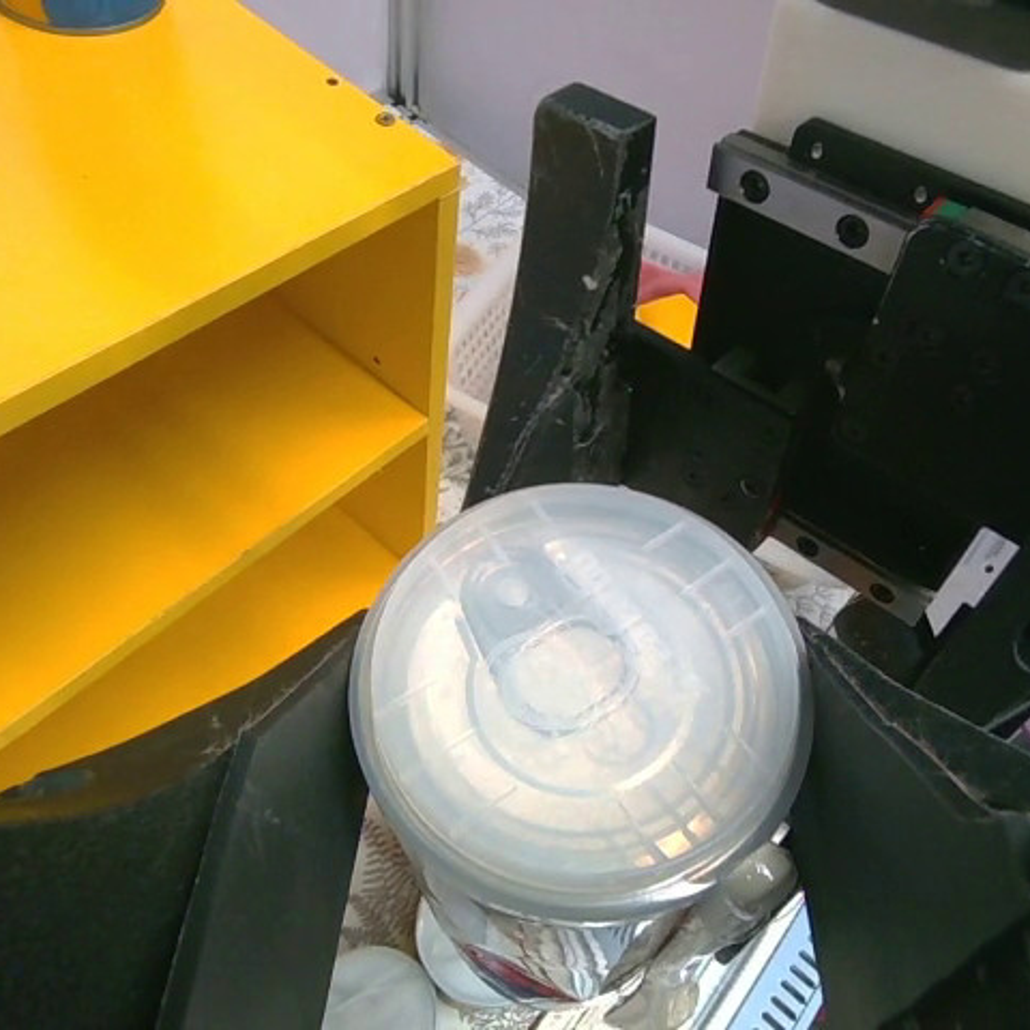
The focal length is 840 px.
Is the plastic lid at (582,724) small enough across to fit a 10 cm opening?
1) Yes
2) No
1

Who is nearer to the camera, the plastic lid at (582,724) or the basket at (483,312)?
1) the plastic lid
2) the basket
1

